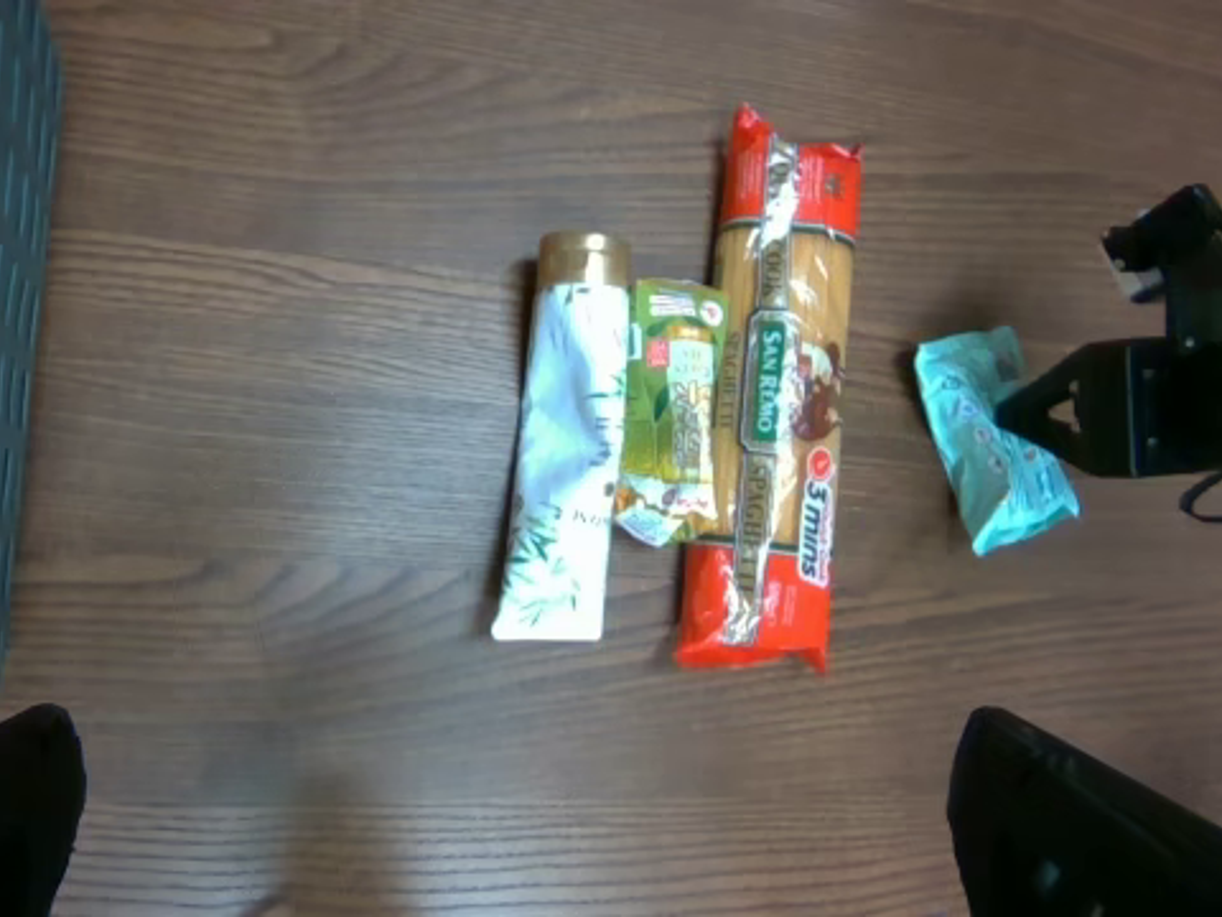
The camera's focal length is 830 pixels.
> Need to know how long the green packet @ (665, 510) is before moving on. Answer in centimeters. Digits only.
13.8
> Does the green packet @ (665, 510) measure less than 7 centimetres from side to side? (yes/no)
Yes.
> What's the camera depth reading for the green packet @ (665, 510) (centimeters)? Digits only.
42.8
